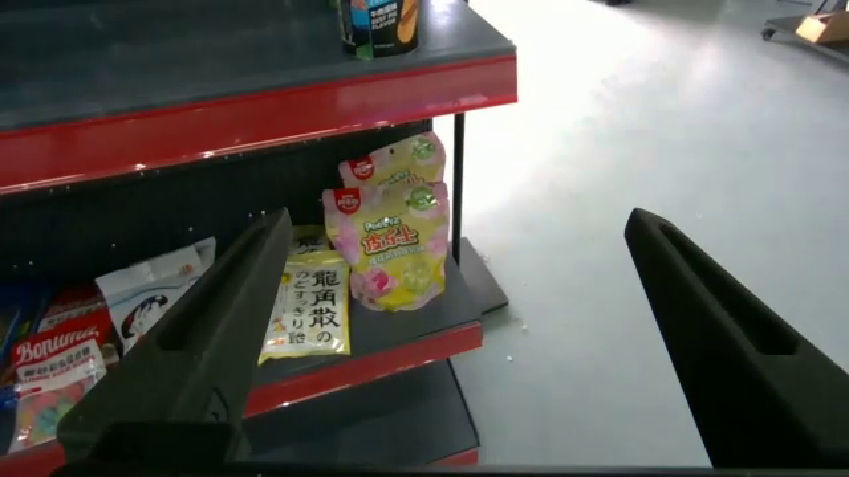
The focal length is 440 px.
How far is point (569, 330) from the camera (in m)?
1.309
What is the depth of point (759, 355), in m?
0.077
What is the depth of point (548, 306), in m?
1.365
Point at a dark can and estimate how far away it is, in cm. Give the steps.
Pixel: (378, 21)
Edge pixels: (341, 29), (417, 29)
Size in the image = 417 - 341 = 76 px
True size ≈ 6.2 cm
Distance = focal length * true size / size in the image = 440 * 6.2 / 76 = 35.9 cm
